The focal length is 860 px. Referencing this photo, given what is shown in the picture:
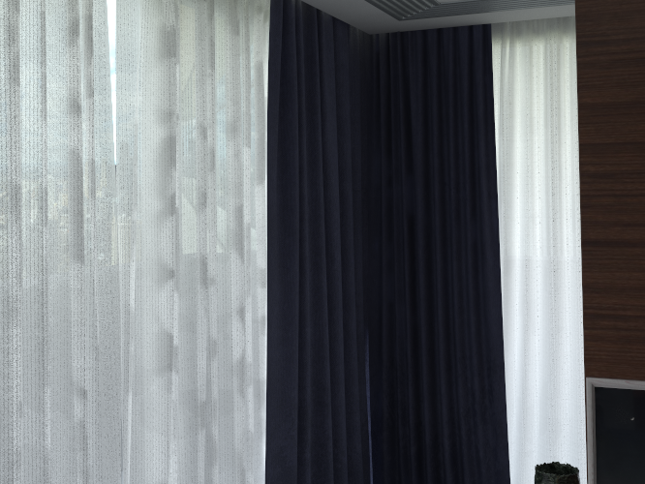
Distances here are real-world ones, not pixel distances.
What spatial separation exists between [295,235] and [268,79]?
0.63 meters

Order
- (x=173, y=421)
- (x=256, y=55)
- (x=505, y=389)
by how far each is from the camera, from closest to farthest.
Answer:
(x=173, y=421) → (x=256, y=55) → (x=505, y=389)

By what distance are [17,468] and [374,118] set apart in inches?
106

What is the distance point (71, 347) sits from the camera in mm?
2204

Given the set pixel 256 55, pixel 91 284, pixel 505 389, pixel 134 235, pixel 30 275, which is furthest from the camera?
pixel 505 389

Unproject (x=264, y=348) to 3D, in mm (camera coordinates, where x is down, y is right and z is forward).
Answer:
(399, -217, 3265)

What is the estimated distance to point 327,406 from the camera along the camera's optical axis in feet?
12.2

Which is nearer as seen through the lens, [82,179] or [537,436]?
[82,179]

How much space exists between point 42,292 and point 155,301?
0.49 m

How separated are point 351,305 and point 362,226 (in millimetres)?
475

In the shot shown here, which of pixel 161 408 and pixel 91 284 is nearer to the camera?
pixel 91 284

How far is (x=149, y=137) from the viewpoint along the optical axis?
8.38ft

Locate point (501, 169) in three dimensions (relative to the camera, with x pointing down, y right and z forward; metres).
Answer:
(-0.35, 0.85, 4.09)

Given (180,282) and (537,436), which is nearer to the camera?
(180,282)

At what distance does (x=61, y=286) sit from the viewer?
2191 millimetres

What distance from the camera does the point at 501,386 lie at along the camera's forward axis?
4127 mm

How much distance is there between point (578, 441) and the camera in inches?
161

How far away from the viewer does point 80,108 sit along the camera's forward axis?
2.17 meters

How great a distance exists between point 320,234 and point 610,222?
1.41 metres

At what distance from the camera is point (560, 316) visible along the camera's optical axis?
4.07 m

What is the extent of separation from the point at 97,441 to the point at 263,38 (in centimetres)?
164

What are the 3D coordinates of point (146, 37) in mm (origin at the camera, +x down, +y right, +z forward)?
(-622, -535, 2551)

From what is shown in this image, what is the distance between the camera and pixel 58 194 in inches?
85.6
